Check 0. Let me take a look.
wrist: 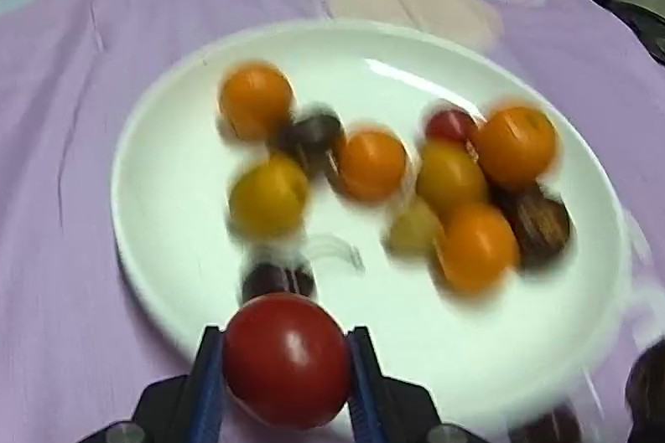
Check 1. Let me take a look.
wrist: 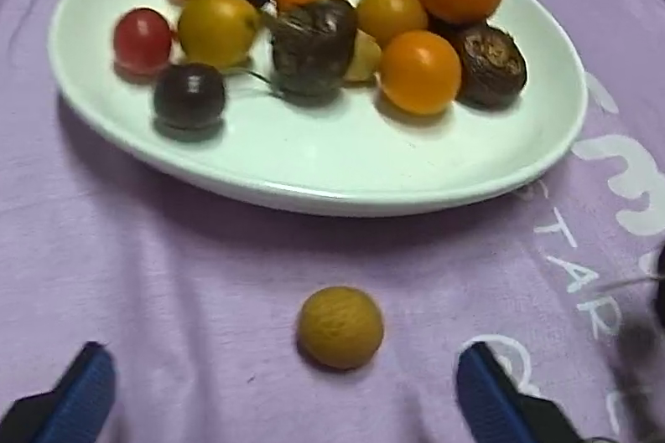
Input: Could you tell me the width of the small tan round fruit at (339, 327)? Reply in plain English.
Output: About 26 mm.
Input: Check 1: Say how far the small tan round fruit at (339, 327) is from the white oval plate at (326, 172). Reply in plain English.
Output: roughly 72 mm
